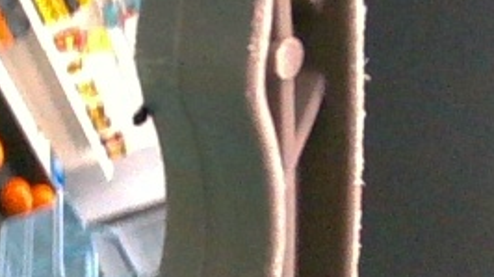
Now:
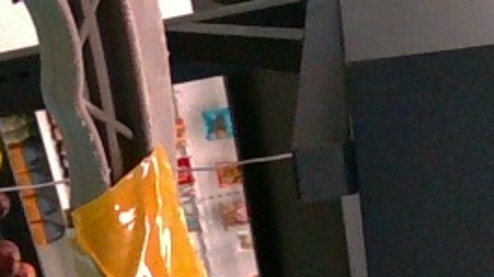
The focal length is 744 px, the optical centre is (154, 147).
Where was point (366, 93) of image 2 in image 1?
out of view
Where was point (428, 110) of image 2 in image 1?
out of view
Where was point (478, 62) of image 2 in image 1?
out of view
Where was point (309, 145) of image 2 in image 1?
out of view
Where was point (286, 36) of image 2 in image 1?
out of view
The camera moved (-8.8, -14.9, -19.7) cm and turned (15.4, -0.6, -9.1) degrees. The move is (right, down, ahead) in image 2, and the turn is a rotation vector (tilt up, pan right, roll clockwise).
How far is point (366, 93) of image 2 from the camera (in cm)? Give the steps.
Same point in image 1: out of view, so can't triangulate
Estimated depth ≈ 35.2 cm
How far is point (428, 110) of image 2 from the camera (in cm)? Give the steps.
Same point in image 1: out of view, so can't triangulate
Estimated depth ≈ 35.3 cm
